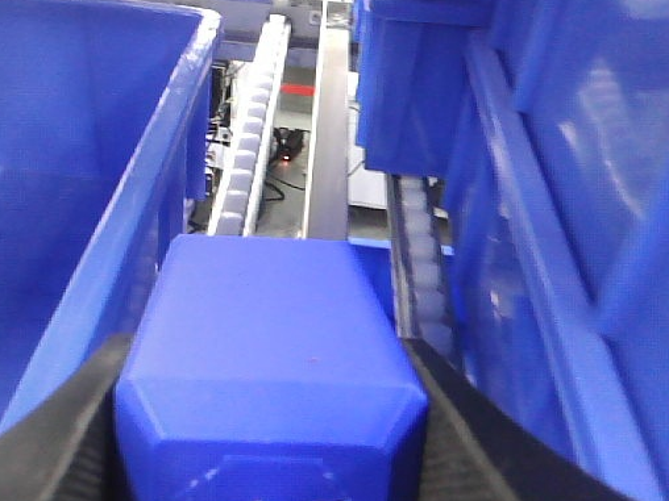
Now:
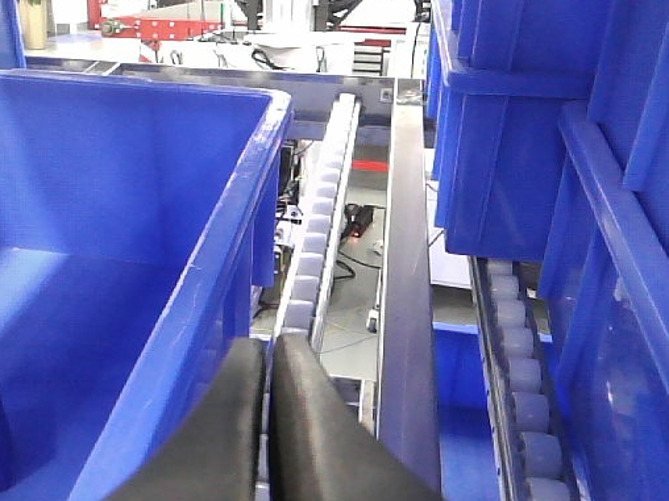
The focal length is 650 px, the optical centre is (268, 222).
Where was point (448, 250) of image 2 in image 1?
[366, 167]
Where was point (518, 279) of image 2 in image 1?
[426, 194]
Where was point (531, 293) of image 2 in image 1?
[437, 211]
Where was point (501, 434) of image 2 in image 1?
[403, 325]
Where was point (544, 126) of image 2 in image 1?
[454, 53]
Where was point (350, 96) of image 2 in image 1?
[280, 17]
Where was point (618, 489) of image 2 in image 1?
[492, 363]
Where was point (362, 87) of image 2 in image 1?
[292, 8]
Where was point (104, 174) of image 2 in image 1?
[37, 89]
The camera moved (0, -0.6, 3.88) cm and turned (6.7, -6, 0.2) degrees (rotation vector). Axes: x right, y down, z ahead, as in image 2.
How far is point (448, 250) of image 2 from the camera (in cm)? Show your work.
In image 1: (366, 167)
Lens distortion: small
Corrected for the turn = (366, 167) rotated by (-6.7, 6, -0.2) degrees = (437, 242)
Shift in x = 437 - 448 = -11 px
Pixels from centre = 437 - 268 = 169 px
Depth = (focal length × move right - pixels from centre × move ahead) / shift = (650 × 0 - 169 × 3.88) / (-11) = (0 - 655.72) / (-11) = -655.72 / (-11) = 59.6 cm
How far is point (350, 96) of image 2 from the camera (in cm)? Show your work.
In image 1: (280, 17)
Lens distortion: small
Corrected for the turn = (280, 17) rotated by (-6.7, 6, -0.2) degrees = (347, 97)
Shift in x = 347 - 350 = -3 px, too small to triangulate
Depth ≈ 98.1 cm
